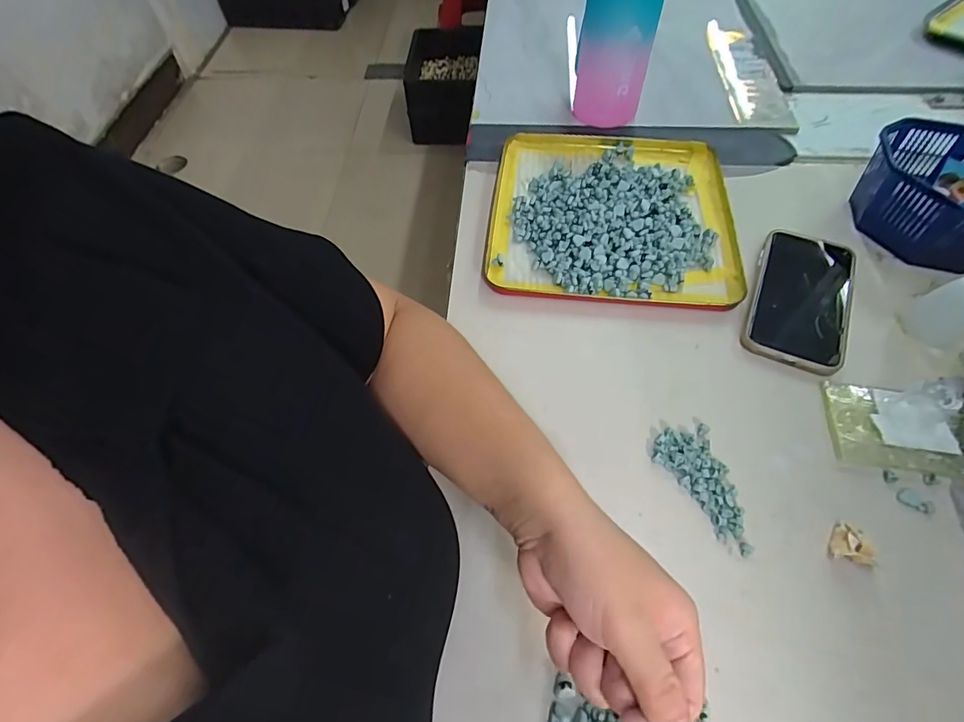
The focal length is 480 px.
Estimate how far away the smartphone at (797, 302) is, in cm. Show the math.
Edges: (819, 239), (790, 365)
Physical size parallel to the image plane: about 11.7 cm
Size in pixels = sqrt((819 - 790)^2 + (365 - 239)^2) = 129 px
Distance = focal length * physical size / size in pixels = 480 * 11.7 / 129 = 43.5 cm
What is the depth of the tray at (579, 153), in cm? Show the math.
Edges: (488, 217), (737, 235)
Physical size parallel to the image plane: about 25.7 cm
Size in pixels = sqrt((737 - 488)^2 + (235 - 217)^2) = 250 px
Distance = focal length * physical size / size in pixels = 480 * 25.7 / 250 = 49.3 cm
